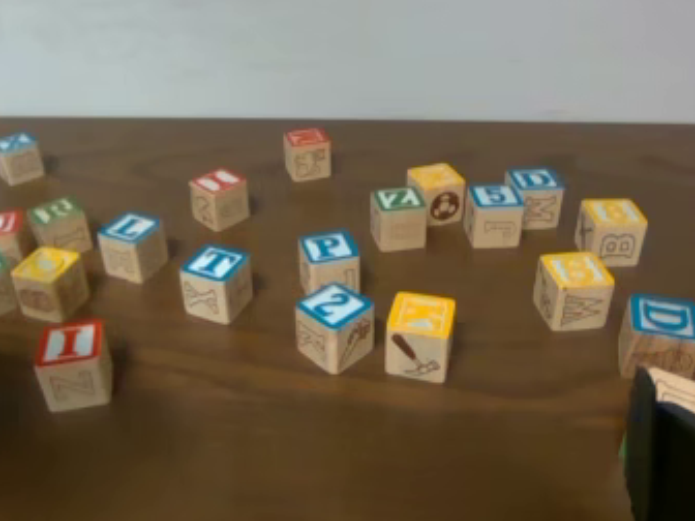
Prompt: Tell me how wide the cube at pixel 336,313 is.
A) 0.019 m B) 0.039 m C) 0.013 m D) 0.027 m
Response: B) 0.039 m

